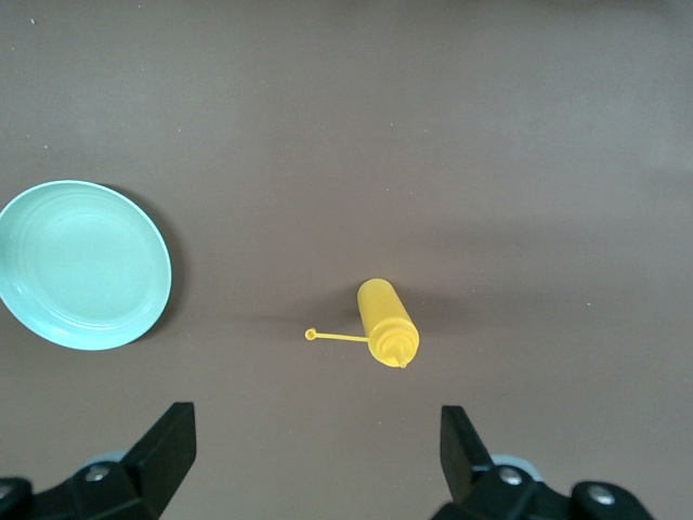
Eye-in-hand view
Along the camera's viewing axis, the point at (362,66) is 18.0 inches out.
The camera sees the point at (351,76) at a depth of 18.1 inches.
Depth-wise, the point at (545,463) exceeds the point at (212,244) by 3.9 inches.
The camera depth at the point at (210,442) is 22.1 inches.
distance from the point at (545,463) to the point at (80,345) is roughly 25.1 inches
Relative to the camera, the point at (80,345) sits at a depth of 19.6 inches.
From the point at (672,63) to the point at (210,442) it is 28.8 inches.
The camera depth at the point at (672,63) is 18.6 inches.
